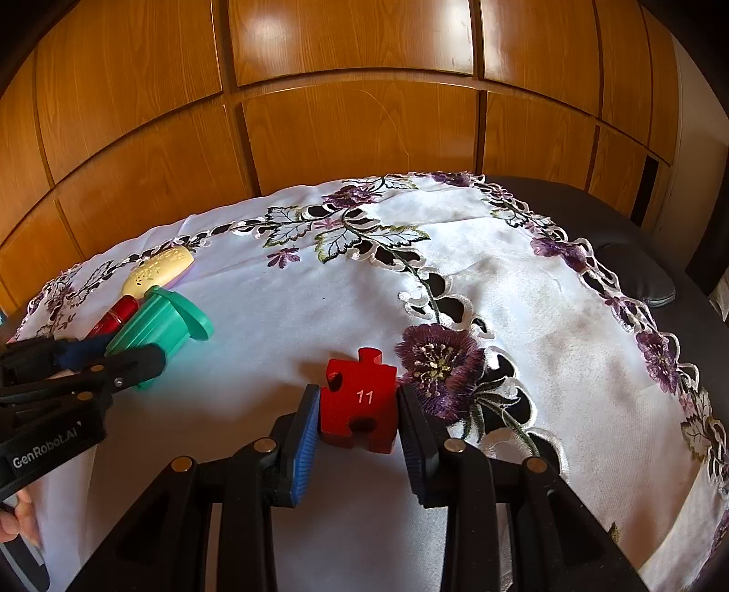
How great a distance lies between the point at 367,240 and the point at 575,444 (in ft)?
0.677

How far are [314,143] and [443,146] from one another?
0.212 meters

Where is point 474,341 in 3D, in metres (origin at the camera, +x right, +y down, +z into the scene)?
(0.062, 0.012, 0.140)

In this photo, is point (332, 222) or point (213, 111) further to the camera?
point (213, 111)

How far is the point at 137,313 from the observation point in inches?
5.30

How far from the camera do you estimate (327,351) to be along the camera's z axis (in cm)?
15.1

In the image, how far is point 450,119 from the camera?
0.355 m

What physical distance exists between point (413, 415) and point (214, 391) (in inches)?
4.12

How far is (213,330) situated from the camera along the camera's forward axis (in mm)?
167

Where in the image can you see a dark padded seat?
[638, 273]

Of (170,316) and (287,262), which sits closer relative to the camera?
(170,316)

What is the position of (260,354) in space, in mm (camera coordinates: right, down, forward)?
(-55, 21, 152)

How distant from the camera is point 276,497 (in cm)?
6.4

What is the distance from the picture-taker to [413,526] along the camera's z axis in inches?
3.30

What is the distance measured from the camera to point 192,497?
54 millimetres

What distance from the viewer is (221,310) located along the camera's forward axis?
180 millimetres

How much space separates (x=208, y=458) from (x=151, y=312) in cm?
9.3

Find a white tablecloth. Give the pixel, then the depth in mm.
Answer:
[318,291], 187 mm

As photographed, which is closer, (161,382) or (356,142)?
(161,382)
